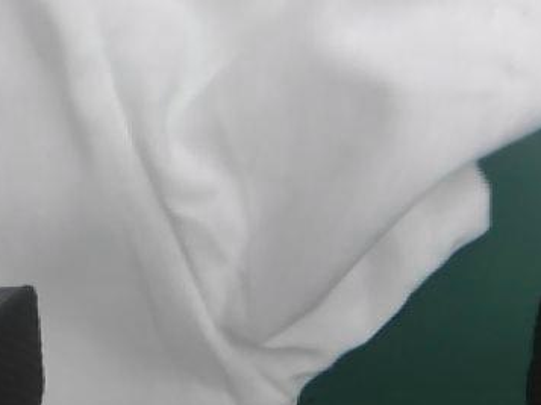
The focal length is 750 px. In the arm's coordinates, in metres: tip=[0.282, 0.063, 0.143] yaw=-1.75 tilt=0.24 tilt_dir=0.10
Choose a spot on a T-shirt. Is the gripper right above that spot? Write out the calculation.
T-shirt: at (250, 167)
Going straight down, the gripper lands at: (302, 236)
Error right in the picture ≈ -0.013 m
Error up in the picture ≈ 0.018 m
Picture right, in the arm's axes = (cos(yaw), sin(yaw)) = (cos(-1.75), sin(-1.75)) = (-0.178, -0.984)
Picture up, in the arm's axes = (-sin(yaw), cos(yaw)) = (0.984, -0.178)
Move = error right · picture right + error up · picture up = -0.013 · (-0.178, -0.984) + 0.018 · (0.984, -0.178) = (0.020, 0.010) m
Target = tip + move = (0.282, 0.063) + (0.020, 0.010) = (0.302, 0.073) m
Length of the move = √(0.020² + 0.010²) = 0.022 m
Lined up (within 0.02 m)? 0.022 ≥ 0.02, so no
